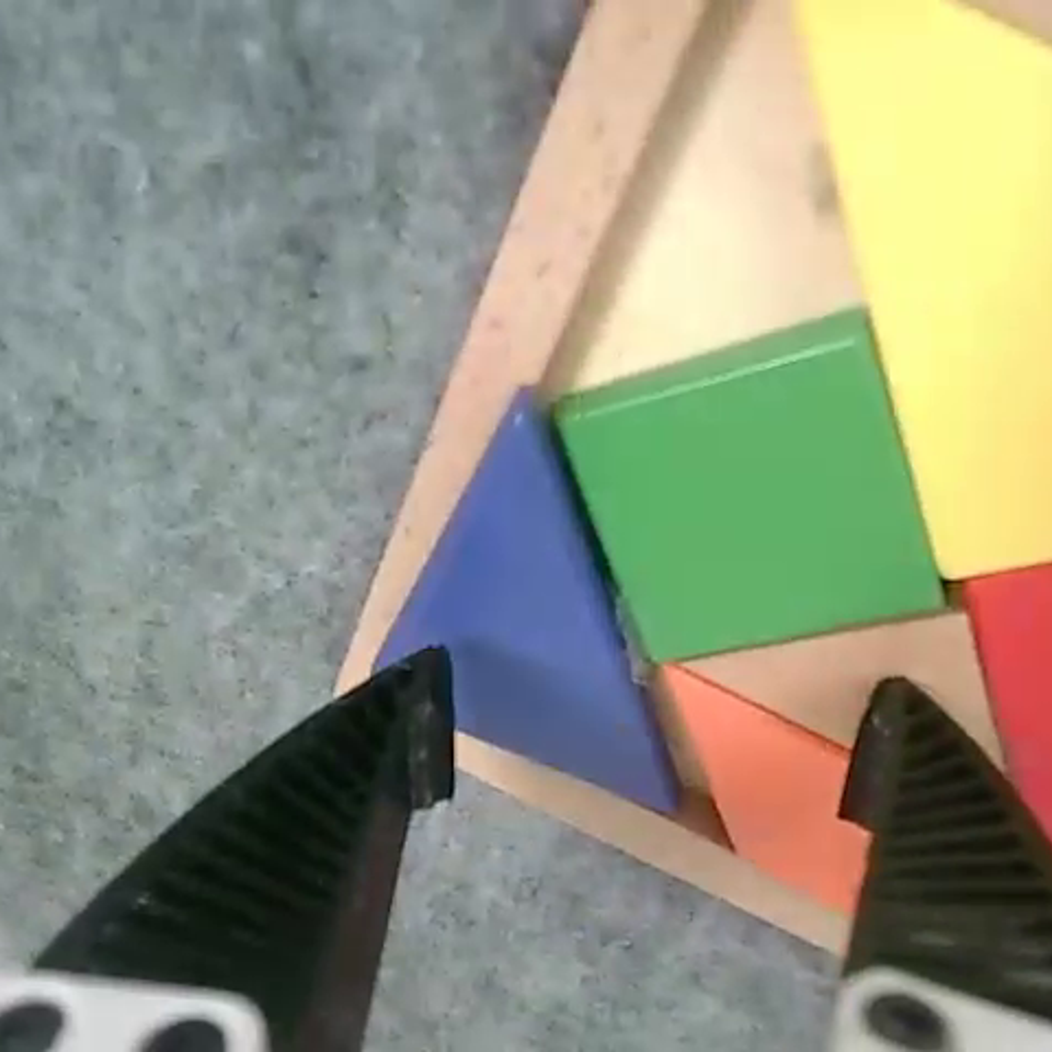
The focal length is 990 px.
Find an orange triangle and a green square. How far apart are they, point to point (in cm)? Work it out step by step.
Orange triangle: pixel (785, 776), depth: about 12.7 cm
Green square: pixel (752, 496), depth: about 10.9 cm
Difference across the image: about 3.6 cm
Depth difference = 12.7 - 10.9 = 1.8 cm
Distance = sqrt(difference across the image^2 + depth difference^2) = sqrt(3.6^2 + 1.8^2) = 4.0 cm
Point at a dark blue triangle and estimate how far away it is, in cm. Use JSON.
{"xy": [522, 616], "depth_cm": 12.4}
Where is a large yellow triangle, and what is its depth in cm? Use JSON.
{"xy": [993, 329], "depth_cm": 9.6}
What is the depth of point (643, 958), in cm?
16.4
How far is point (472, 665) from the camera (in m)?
0.131
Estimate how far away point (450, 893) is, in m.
0.170
